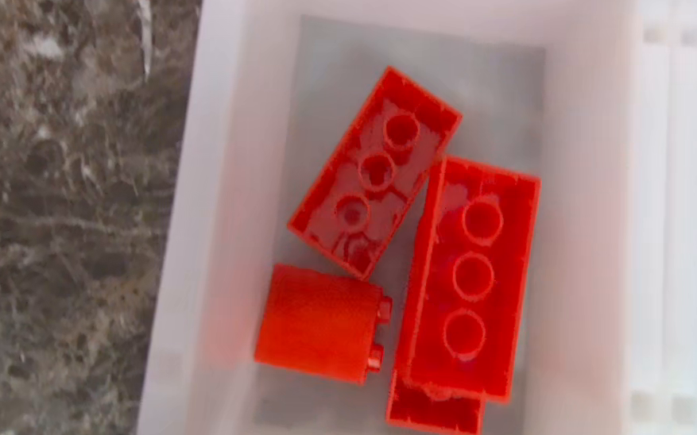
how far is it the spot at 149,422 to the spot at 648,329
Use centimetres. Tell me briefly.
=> Best guess: 11.8cm.
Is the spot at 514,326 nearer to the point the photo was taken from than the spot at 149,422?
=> No
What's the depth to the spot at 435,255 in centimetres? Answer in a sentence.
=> I'd say 16.2cm.
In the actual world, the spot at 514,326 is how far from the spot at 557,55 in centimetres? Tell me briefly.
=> Around 9.7cm, point to point.
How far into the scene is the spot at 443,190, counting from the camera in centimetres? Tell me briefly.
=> About 16.4cm.
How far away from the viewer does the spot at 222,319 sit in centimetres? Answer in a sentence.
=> The camera is 15.0cm from the spot at 222,319.
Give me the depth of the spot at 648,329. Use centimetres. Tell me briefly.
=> 12.3cm, roughly.
